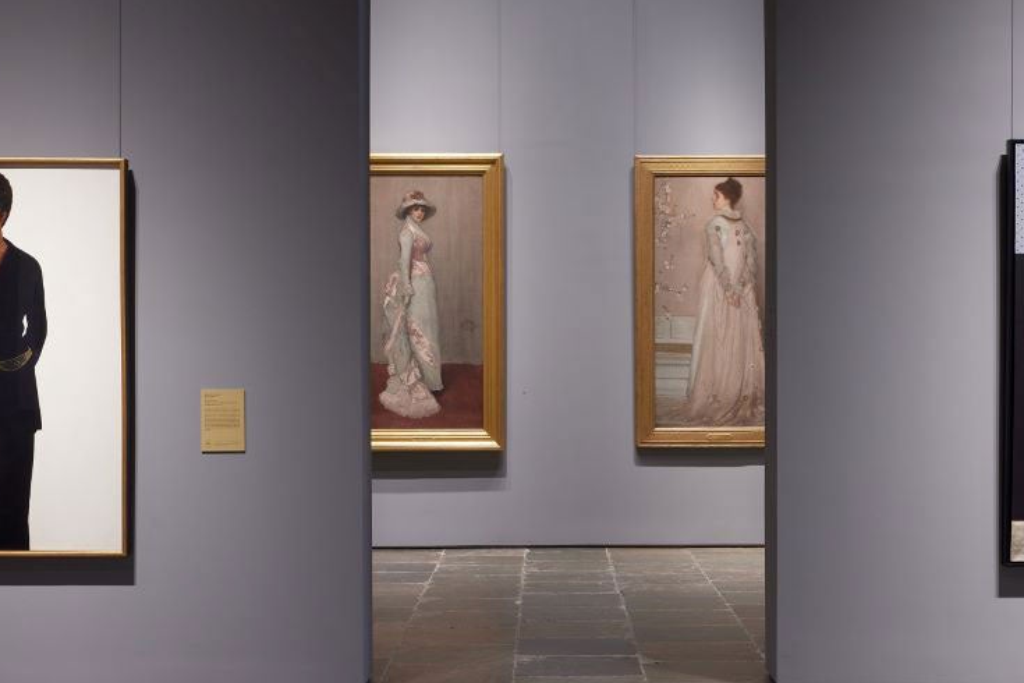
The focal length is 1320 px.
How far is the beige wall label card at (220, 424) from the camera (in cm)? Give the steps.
Edge pixels: (223, 388), (223, 453)
True span: about 29.7 cm
Span in the image = 453 - 388 = 65 px
Distance = focal length * true span / span in the image = 1320 * 29.7 / 65 = 603.1 cm
